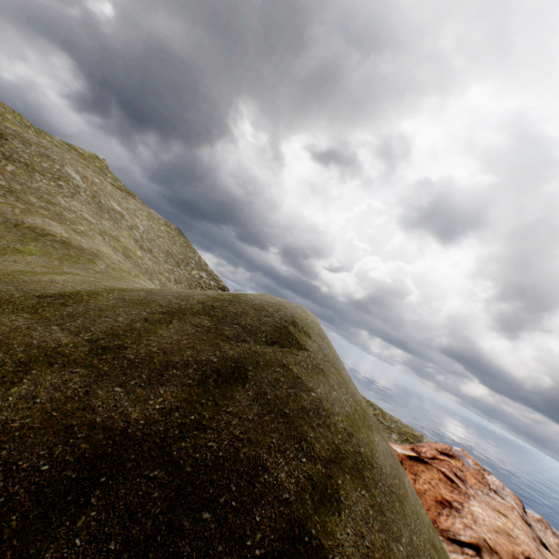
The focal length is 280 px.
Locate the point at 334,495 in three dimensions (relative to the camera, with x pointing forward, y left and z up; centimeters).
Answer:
(548, -107, -424)

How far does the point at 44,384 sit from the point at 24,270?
7.32 m

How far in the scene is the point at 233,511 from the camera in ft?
15.2

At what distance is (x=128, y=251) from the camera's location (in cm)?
2538

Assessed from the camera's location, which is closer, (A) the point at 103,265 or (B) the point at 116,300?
(B) the point at 116,300

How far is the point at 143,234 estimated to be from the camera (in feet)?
107

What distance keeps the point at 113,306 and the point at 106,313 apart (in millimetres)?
537

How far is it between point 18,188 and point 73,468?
21576mm

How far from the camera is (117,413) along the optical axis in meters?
5.41

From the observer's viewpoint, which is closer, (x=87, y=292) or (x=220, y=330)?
(x=220, y=330)

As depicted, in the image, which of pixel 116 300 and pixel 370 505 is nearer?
pixel 370 505

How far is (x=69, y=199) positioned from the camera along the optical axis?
74.3 feet

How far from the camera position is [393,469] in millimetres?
7742

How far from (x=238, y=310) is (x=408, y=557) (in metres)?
7.20

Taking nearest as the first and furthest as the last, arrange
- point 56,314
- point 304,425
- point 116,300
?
point 304,425 < point 56,314 < point 116,300

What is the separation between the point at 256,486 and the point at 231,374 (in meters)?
2.45

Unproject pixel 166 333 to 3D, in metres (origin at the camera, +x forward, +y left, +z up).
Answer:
(7.78, 3.15, -1.50)

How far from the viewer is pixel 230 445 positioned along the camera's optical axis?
5.43 meters

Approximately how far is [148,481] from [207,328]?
4.10 meters

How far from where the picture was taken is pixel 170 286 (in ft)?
99.9

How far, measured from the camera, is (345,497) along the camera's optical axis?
220 inches

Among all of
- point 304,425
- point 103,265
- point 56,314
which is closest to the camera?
point 304,425

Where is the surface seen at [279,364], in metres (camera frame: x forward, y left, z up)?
(7.59, -0.01, -2.31)
